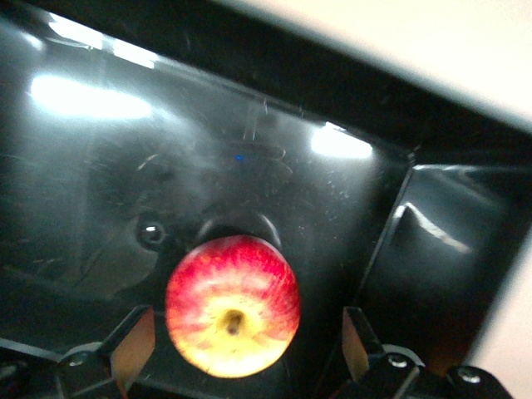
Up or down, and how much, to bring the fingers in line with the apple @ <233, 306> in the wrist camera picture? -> up: 0.6 inches
